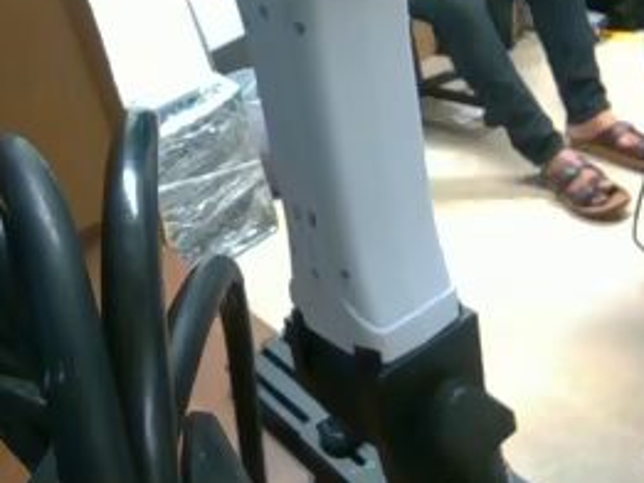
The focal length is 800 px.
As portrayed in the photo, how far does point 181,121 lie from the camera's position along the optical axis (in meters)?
2.124

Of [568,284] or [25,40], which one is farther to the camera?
[568,284]

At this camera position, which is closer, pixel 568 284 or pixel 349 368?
pixel 349 368

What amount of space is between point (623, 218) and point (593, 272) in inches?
8.70

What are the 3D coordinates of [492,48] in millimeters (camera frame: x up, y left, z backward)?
(516, -439, -2213)

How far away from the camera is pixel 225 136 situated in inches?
87.05

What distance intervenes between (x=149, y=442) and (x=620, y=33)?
3014 mm

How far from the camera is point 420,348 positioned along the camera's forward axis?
0.384m

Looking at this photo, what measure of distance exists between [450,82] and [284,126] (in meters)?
2.439

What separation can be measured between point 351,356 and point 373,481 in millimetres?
144

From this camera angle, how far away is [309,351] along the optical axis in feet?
1.335

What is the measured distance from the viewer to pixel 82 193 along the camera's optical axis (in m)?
0.872

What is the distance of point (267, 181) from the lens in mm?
2343

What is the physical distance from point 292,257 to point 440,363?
8.4 centimetres

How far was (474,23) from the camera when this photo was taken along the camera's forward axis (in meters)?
2.179

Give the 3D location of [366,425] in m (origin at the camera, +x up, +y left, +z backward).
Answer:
(-0.087, -0.019, -0.405)

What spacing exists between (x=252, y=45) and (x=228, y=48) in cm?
232.5

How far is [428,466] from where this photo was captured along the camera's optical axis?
420mm

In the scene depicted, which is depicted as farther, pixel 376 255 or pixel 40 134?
pixel 40 134

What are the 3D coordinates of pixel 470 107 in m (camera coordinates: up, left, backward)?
(0.442, -0.466, -2.721)

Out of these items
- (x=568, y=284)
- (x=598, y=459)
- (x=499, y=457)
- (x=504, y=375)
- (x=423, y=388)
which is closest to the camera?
(x=423, y=388)

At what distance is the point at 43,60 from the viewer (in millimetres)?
790

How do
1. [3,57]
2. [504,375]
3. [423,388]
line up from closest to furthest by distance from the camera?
1. [423,388]
2. [3,57]
3. [504,375]
